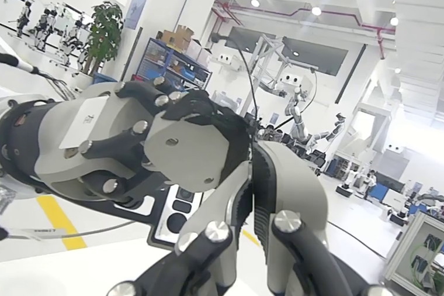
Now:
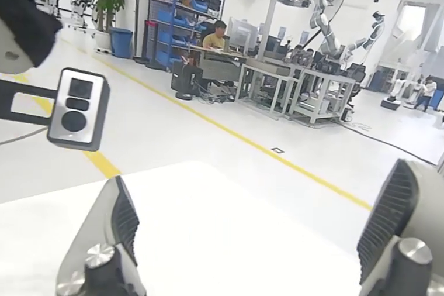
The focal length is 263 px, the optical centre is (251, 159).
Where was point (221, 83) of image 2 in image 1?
hidden
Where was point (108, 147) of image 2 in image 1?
hidden
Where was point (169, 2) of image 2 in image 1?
[160, 65]
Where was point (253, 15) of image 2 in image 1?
[232, 90]
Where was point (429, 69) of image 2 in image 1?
[376, 166]
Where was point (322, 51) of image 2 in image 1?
[292, 135]
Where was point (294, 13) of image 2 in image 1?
[270, 99]
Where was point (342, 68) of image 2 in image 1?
[307, 153]
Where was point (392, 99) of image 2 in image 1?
[346, 187]
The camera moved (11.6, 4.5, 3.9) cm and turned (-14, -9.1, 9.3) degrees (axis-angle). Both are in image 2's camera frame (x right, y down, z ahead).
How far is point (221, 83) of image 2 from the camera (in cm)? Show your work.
In image 1: hidden, so can't triangulate
Depth by eye: about 426.5 cm
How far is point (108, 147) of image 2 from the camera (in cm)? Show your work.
In image 1: hidden, so can't triangulate
Depth by eye: about 205.2 cm
